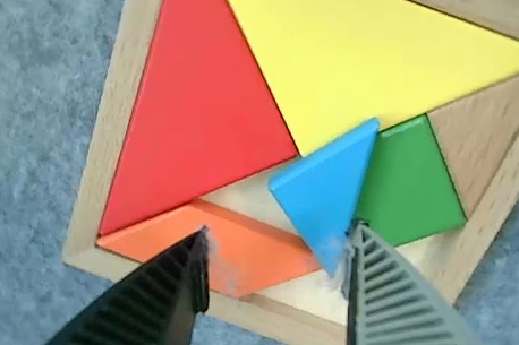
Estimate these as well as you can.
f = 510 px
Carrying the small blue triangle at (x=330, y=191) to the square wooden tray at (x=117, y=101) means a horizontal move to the left in the frame.
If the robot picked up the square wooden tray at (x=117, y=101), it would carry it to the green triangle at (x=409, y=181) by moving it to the right in the frame.
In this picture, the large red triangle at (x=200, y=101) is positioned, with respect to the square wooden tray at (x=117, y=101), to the right.
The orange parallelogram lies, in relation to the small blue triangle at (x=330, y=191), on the left side of it in the image.
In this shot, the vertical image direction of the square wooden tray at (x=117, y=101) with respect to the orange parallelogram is up.
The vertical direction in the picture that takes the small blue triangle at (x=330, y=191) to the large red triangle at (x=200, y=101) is up.
